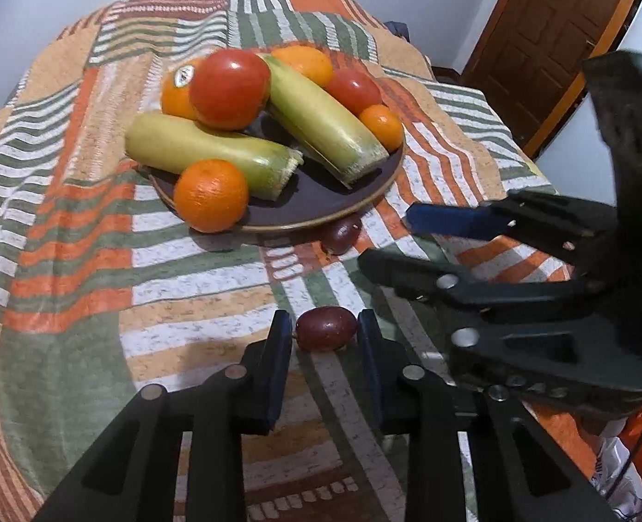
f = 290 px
Tell me which of the spot at pixel (384, 135) and the spot at pixel (542, 351) sits nearer to the lens. Tell me briefly.
=> The spot at pixel (542, 351) is nearer the lens.
Can you tell how far the spot at pixel (364, 3) is from the camera? Tell me briefly.
=> Roughly 97.6 cm from the viewpoint.
Calculate the distance from the spot at pixel (384, 135) to the spot at pixel (482, 213). Tell me briefly.
=> Close to 8.2 cm.
i need the depth for the spot at pixel (225, 455)
Tell me briefly.
=> The depth is 5.0 cm.
What's the range from the camera to the spot at pixel (482, 213)? Tell me briefly.
=> Roughly 13.0 cm.
Say whether the spot at pixel (396, 426) sits closer to the lens than the spot at pixel (516, 259) does.
=> yep
How far apart, point to point, are the spot at pixel (516, 259) and the spot at pixel (364, 3)? Tell me briefly.
=> I get 152.0 cm.
